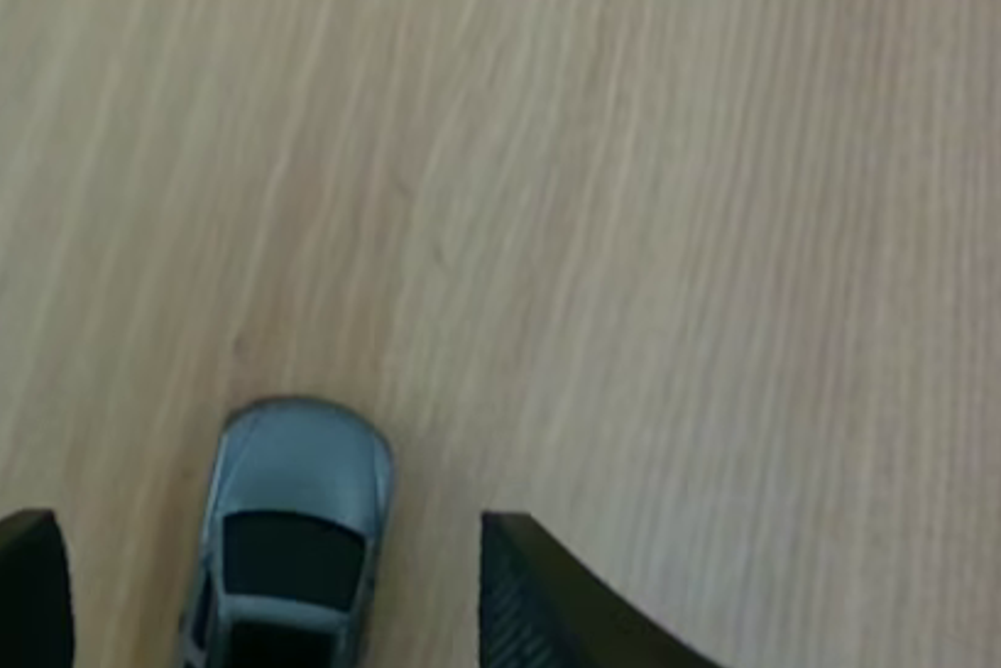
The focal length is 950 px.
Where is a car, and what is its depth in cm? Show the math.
Position in the image: (275, 661)
Edges: (181, 624), (358, 653)
Apparent size = √((358 − 181)² + (653 − 624)²) = 179 px
Real size ≈ 2.4 cm
Depth = focal length × real size ÷ apparent size = 950 × 2.4 ÷ 179 = 12.7 cm
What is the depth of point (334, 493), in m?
0.14
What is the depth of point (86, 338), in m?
0.15
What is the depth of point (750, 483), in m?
0.16
